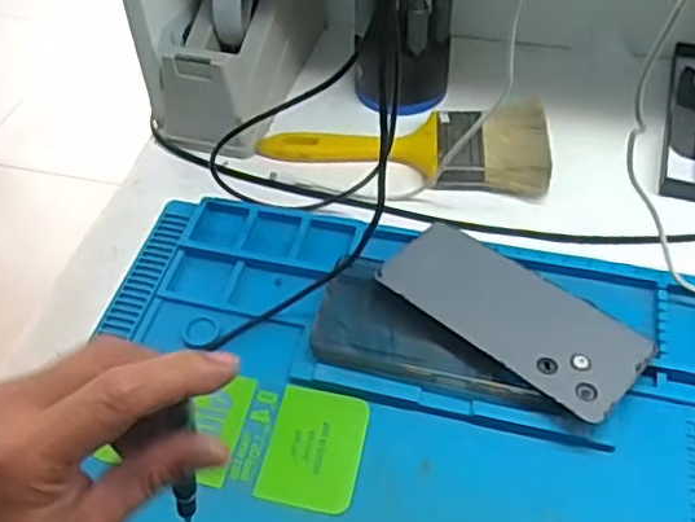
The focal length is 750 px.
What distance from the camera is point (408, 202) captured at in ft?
1.826

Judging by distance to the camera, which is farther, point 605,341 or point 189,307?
point 189,307

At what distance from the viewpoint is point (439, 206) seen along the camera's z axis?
21.83 inches

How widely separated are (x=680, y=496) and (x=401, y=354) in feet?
0.543

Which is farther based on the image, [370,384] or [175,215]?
[175,215]

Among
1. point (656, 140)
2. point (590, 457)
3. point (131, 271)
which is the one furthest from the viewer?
point (656, 140)

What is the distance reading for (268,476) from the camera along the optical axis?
426mm

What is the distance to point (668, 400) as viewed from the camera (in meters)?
0.448

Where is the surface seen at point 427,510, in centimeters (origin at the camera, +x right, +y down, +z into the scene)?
(4.3, 13.4, 41.1)

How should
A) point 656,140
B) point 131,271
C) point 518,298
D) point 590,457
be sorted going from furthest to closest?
point 656,140
point 131,271
point 518,298
point 590,457

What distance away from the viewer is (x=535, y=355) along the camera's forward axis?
44.6 cm

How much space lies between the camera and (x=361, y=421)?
1.457 feet

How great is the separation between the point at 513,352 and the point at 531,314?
0.106 ft

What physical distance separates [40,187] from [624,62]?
1.332 metres

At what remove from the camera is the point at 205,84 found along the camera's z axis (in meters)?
0.562

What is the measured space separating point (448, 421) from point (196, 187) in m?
0.270

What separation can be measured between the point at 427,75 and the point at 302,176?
145 mm

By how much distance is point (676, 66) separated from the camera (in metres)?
0.654

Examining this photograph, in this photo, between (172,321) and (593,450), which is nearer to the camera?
(593,450)

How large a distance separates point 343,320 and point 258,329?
0.182 feet

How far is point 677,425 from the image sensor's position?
440 millimetres

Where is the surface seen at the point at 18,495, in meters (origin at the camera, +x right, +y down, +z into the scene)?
(-0.119, 0.085, 0.268)

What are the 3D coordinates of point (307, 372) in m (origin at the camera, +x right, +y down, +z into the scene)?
(-0.025, 0.068, 0.459)
